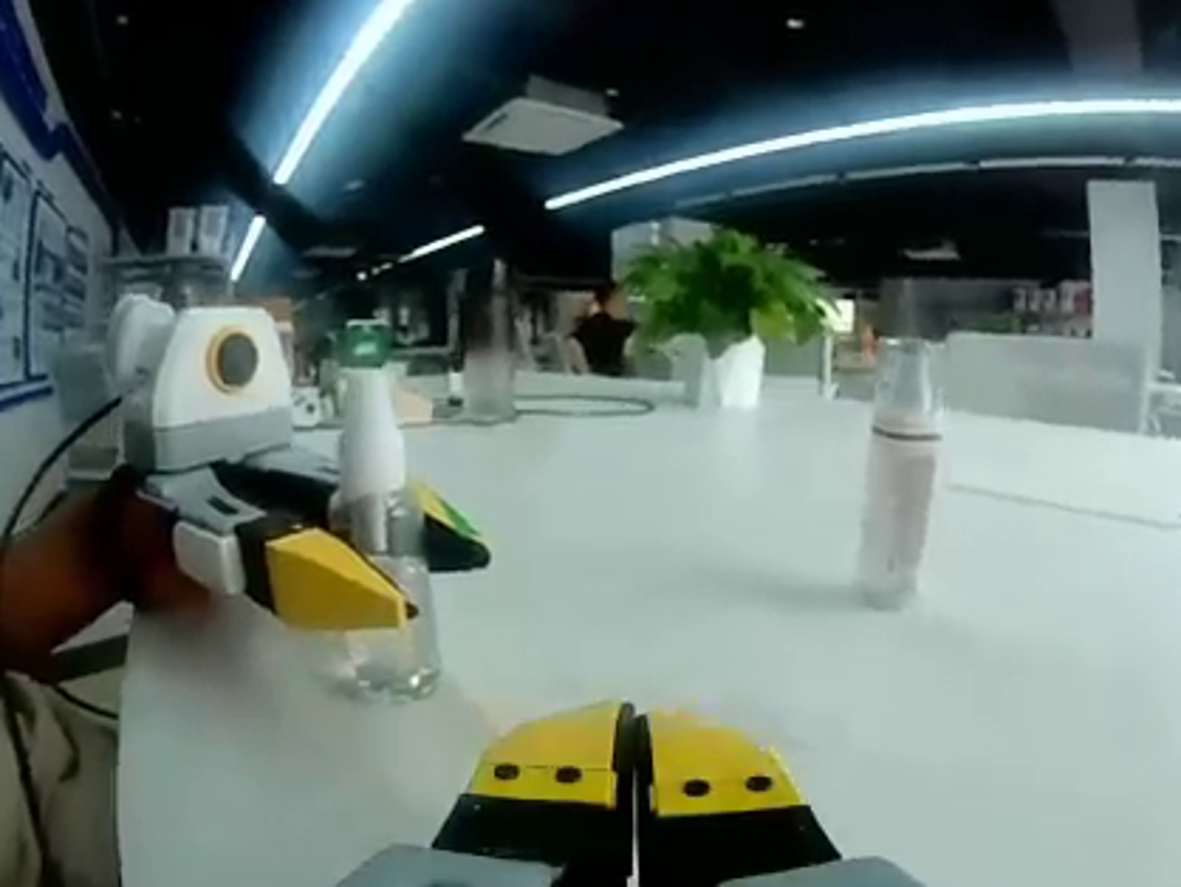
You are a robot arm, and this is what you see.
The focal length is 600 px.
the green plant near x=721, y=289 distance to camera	946 mm
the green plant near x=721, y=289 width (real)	191 mm
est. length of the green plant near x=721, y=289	301 mm
